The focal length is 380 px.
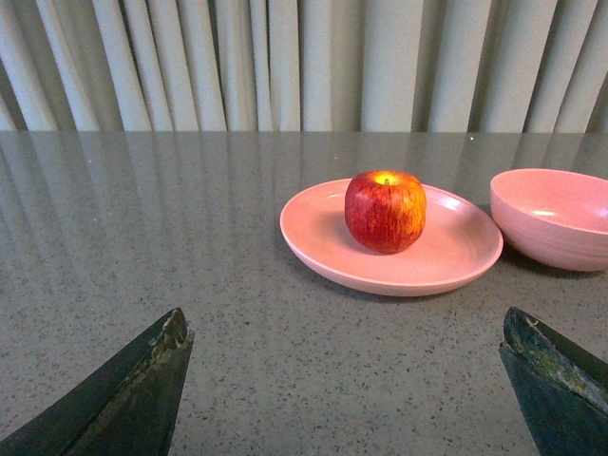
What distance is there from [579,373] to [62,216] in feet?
1.503

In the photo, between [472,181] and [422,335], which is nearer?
[422,335]

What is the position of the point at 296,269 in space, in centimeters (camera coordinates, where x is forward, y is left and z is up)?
(32.0, 0.6, -3.0)

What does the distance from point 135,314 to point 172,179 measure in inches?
10.62

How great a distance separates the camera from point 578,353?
0.079 metres

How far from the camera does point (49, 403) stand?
0.682ft

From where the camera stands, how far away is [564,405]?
78 millimetres

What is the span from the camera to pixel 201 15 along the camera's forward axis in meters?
0.610

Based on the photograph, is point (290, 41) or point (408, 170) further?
point (290, 41)

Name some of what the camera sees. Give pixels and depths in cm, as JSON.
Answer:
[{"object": "apple", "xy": [385, 210], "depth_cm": 29.6}]

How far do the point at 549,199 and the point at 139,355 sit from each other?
0.427m

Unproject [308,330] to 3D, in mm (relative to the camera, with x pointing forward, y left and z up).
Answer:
(257, -3, -66)

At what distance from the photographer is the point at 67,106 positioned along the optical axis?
2.329 feet

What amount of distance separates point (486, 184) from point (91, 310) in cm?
46.7

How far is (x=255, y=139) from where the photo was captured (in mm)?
664

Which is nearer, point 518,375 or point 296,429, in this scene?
point 518,375

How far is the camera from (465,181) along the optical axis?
0.505 metres

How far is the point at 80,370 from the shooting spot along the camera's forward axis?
22.8 cm
